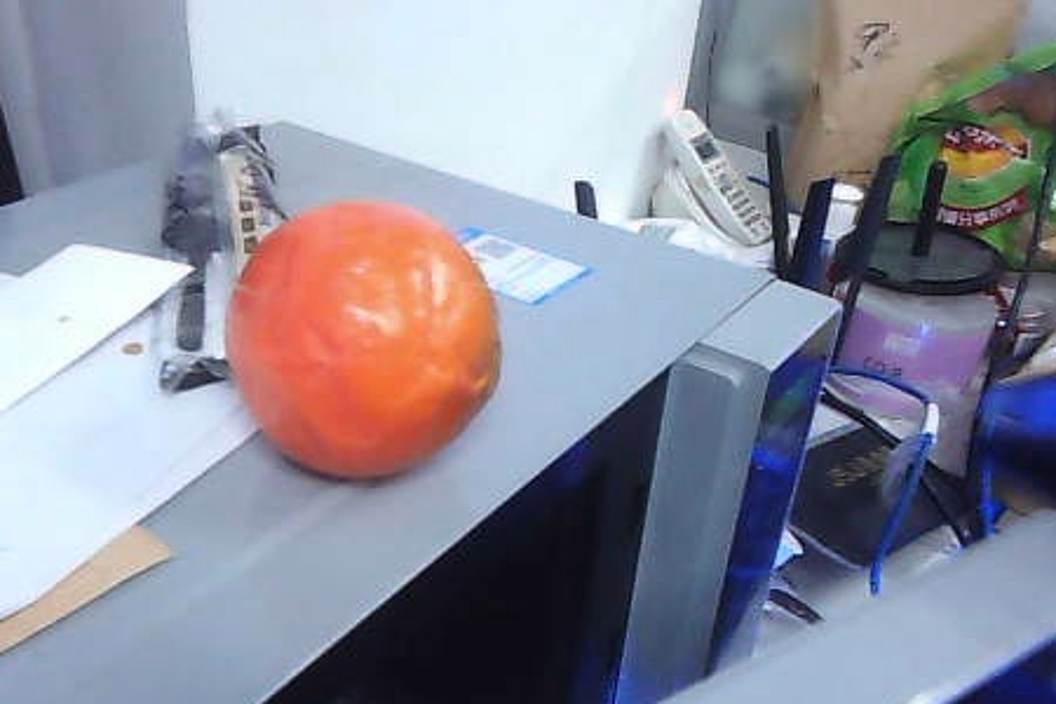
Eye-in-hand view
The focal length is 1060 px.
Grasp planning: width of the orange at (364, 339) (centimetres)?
About 7.3 cm
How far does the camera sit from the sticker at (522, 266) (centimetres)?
About 43.9 cm
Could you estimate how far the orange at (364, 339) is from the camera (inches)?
About 10.6 in
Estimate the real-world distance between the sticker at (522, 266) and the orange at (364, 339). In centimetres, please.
About 18.2 cm
